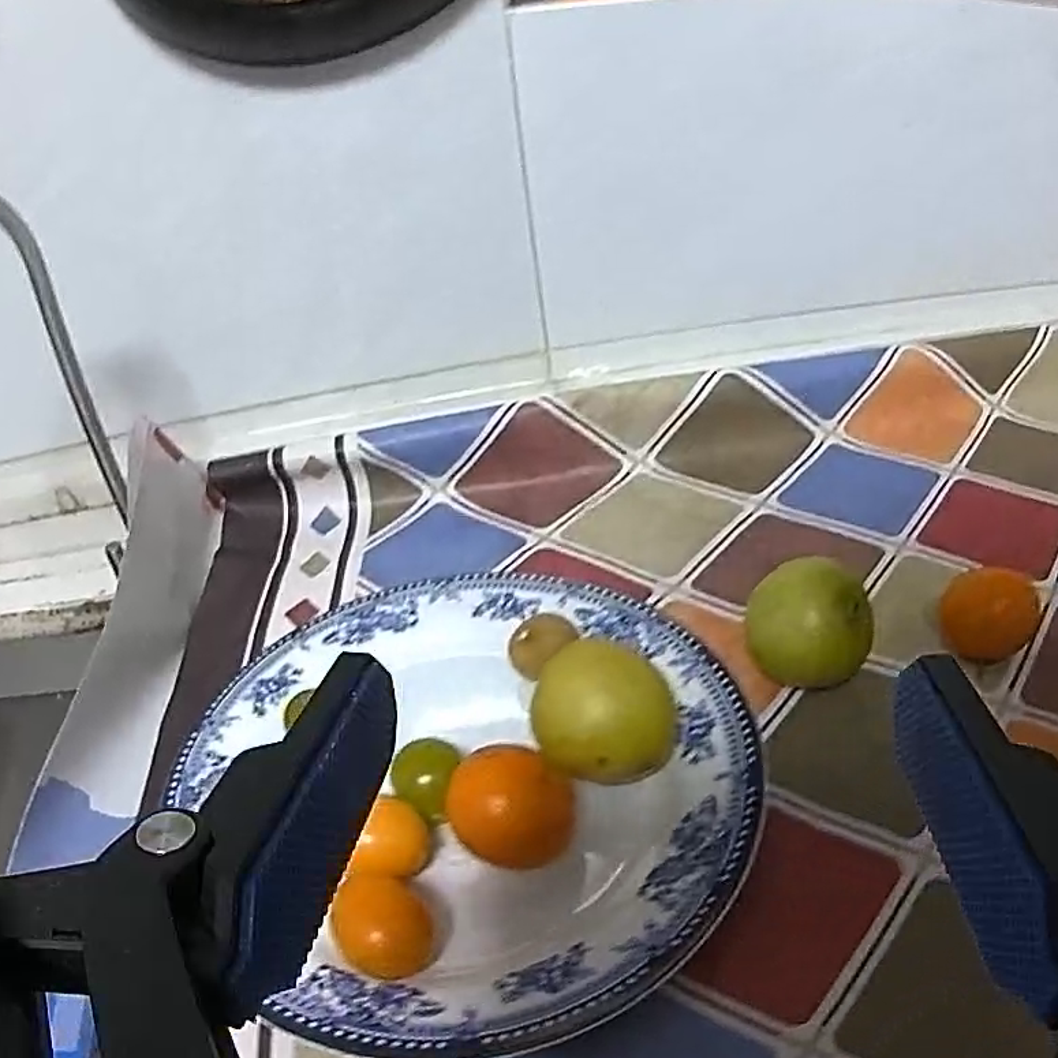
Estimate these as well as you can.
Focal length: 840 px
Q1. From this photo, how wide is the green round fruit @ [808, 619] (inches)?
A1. 1.9

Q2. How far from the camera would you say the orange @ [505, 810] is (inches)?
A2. 9.2

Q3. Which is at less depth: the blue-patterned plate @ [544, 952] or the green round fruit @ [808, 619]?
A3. blue-patterned plate

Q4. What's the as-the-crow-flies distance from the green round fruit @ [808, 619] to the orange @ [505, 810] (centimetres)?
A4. 12.6

